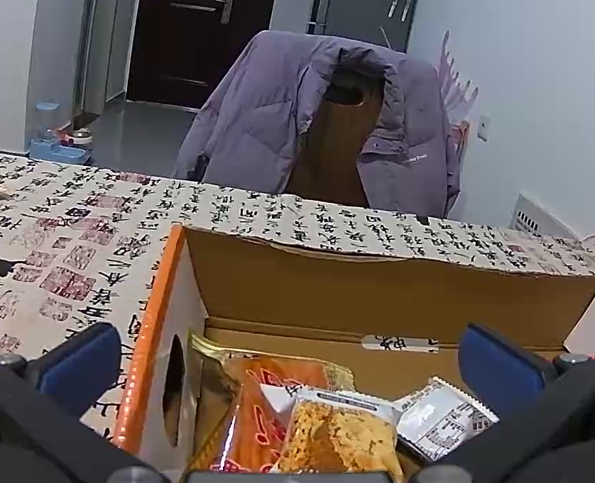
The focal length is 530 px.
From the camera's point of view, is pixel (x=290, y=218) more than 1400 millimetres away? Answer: No.
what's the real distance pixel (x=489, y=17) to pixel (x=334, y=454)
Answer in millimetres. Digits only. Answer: 2085
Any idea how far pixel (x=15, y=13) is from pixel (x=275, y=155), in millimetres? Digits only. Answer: 1924
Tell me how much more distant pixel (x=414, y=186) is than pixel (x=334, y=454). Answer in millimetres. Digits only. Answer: 977
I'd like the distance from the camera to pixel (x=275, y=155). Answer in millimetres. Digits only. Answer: 1121
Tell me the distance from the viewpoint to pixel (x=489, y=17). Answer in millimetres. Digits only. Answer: 1872
